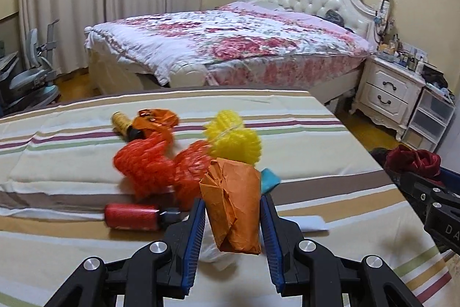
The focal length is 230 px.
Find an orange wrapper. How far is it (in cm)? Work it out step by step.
Position in the image: (232, 186)
Opposite edges: (230, 160), (230, 252)
Size in the image = 252 - 160 = 92 px
True size ~ 5.0 cm
Depth = focal length * true size / size in the image = 230 * 5.0 / 92 = 12.5 cm
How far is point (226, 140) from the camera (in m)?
0.236
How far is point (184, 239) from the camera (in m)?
0.085
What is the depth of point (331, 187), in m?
0.244
